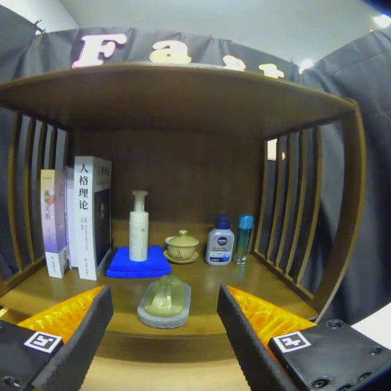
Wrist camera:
What's the camera's distance to the saucer at column 188, row 260, in cm?
48.2
What depth would a depth sensor at the camera report for the blue cloth at column 138, row 266, in cm?
40.3
Can you tell me which is farther away, the pale green soap-like block at column 164, row 295 or the white pump bottle at column 140, row 228?
white pump bottle
Tell me whether point column 255, row 255 is closer to the camera than point column 288, row 217.
no
How much more remote from the camera is point column 293, row 224 than point column 83, row 169, in cm?
6.5
Please tell me the depth of point column 332, row 109 as seen from the camera. In cm, please.
26.0
In the actual world, the blue cloth at column 138, row 266 is how far from the pale green soap-like block at column 164, row 295, in cm?
15.4
